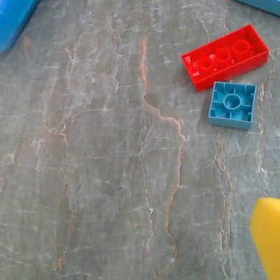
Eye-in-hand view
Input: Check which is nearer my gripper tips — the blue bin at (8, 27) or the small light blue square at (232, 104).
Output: The small light blue square.
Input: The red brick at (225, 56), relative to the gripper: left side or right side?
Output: Right.
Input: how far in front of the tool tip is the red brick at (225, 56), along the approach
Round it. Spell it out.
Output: Eighteen centimetres.
